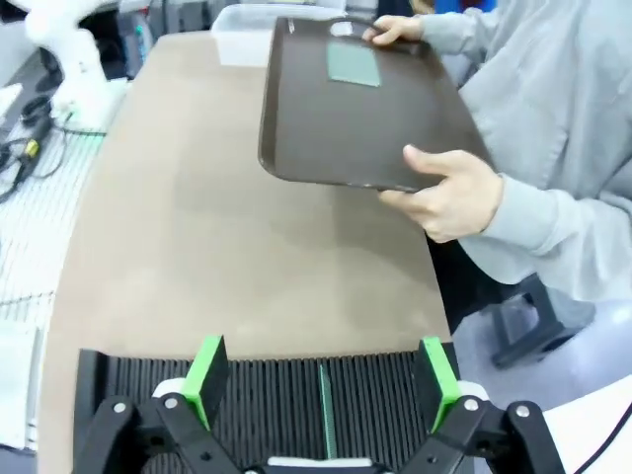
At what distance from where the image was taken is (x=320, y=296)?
0.49 m

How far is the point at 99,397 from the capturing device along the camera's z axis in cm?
34.9

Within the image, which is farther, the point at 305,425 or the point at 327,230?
the point at 327,230

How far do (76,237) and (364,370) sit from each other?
0.50 meters

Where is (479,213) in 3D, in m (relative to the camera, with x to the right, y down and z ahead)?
(0.163, -0.032, 0.324)

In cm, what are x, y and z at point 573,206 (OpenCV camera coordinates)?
(27.9, -4.2, 30.9)

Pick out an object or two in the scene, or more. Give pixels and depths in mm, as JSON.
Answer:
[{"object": "rack", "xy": [267, 400], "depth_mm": 393}, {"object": "PCB", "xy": [354, 65], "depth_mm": 495}]

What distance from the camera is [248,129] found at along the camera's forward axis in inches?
25.76

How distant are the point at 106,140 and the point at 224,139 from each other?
0.852 feet

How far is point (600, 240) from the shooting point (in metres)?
0.30

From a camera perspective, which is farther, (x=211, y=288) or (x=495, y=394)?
(x=495, y=394)

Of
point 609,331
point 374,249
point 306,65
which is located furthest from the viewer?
point 609,331

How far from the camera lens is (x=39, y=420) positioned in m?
0.34

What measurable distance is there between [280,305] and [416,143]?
0.28 metres

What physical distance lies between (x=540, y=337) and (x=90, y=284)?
1351 mm

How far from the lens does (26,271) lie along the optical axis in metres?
0.59

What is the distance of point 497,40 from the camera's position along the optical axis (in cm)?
48.1

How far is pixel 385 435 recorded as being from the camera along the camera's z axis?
0.38m
